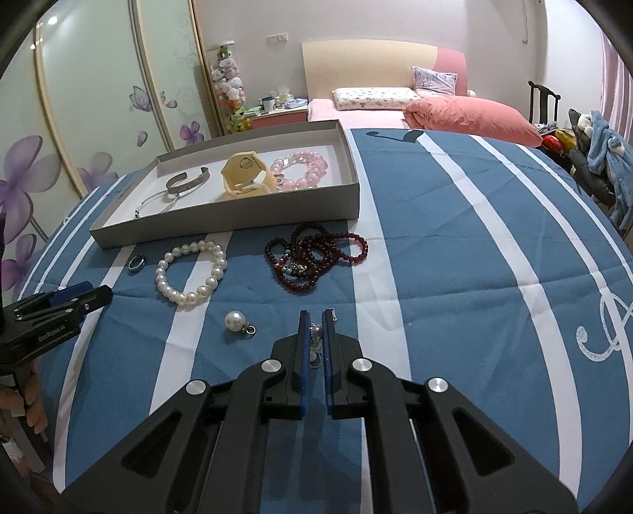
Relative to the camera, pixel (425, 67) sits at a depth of 145.4 cm.
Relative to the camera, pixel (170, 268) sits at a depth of 18.9 cm.
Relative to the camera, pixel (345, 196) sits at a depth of 18.5 cm.
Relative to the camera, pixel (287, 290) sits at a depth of 16.1 cm.
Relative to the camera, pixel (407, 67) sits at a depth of 148.8 cm.
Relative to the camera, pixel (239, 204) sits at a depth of 18.8 cm.
